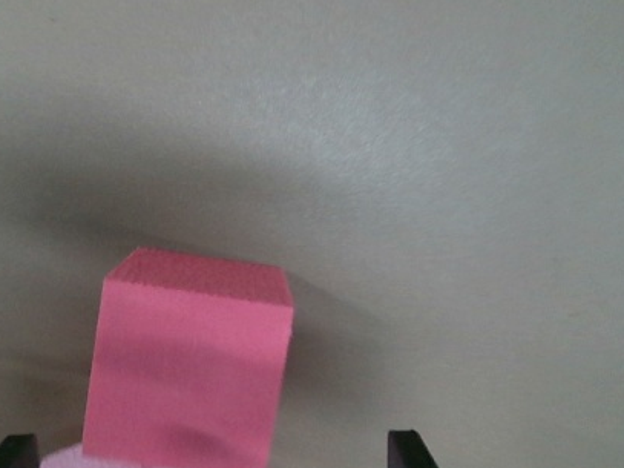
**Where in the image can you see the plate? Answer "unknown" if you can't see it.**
unknown

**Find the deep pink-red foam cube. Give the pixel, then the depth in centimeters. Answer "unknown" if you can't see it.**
195,362, 17.5 cm

